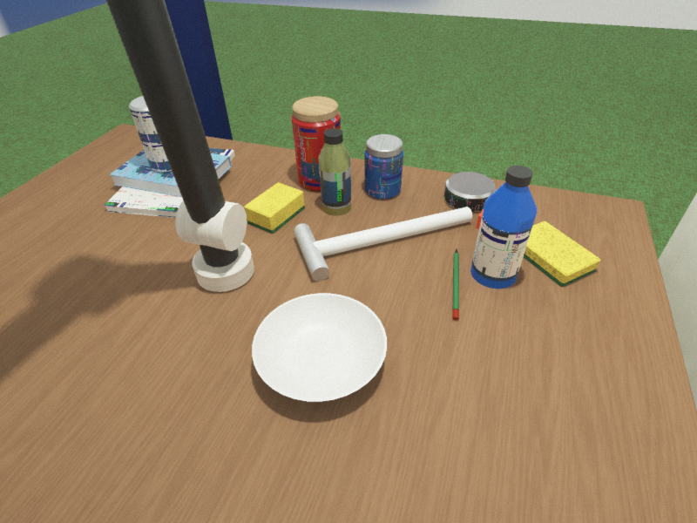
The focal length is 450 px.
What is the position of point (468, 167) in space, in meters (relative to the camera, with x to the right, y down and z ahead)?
(0.608, -0.475, 2.276)

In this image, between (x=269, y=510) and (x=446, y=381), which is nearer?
(x=269, y=510)

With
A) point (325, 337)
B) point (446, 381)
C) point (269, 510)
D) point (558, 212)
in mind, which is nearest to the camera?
point (269, 510)

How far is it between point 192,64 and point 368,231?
54.53 inches

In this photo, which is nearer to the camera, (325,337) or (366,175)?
(325,337)

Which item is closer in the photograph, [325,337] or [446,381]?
[446,381]

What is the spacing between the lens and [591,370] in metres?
0.528

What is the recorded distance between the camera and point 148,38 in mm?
416

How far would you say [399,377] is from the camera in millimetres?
527

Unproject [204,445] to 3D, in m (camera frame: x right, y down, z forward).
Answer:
(-0.151, 0.193, 0.470)

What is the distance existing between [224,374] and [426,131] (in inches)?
91.45

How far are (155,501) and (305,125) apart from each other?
565mm

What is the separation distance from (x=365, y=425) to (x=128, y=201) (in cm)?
58.6

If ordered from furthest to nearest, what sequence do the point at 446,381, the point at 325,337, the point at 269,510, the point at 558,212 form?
the point at 558,212
the point at 325,337
the point at 446,381
the point at 269,510

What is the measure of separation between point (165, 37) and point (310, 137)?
1.135ft

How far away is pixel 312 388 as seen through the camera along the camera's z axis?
51.2 cm

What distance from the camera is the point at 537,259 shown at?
0.654 metres

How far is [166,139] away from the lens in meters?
0.489

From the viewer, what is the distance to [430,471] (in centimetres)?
44.5

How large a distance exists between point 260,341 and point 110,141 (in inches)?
28.68

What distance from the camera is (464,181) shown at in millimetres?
780

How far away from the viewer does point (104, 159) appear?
93.9 centimetres

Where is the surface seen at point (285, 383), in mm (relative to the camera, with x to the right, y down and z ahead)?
(-72, 138, 510)
